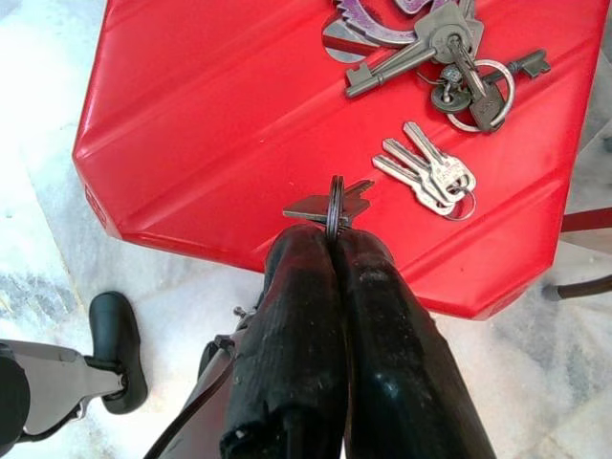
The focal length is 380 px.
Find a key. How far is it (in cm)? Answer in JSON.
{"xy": [383, 163], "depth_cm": 19.3}
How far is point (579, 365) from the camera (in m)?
0.640
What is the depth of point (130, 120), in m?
0.200
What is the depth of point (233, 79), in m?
0.198
